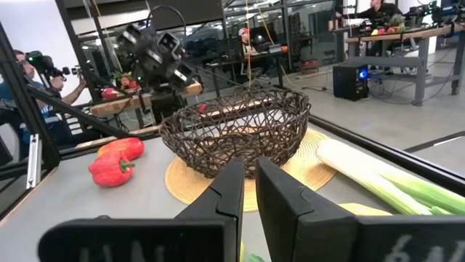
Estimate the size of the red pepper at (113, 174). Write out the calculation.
Physical size ≈ 7.3 cm
Edges: (104, 154), (119, 185)
Size in the image = √((119 - 104)² + (185 - 154)²) = 34 px
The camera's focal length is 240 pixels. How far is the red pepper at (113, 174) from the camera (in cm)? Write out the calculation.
Distance = focal length · physical size / size in the image = 240 · 7.3 / 34 = 51.5 cm
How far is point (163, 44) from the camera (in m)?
0.563
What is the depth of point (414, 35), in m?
2.544
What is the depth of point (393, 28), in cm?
298.2
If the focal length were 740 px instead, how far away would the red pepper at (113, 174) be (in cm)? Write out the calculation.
Distance = focal length · physical size / size in the image = 740 · 7.3 / 34 = 158.9 cm
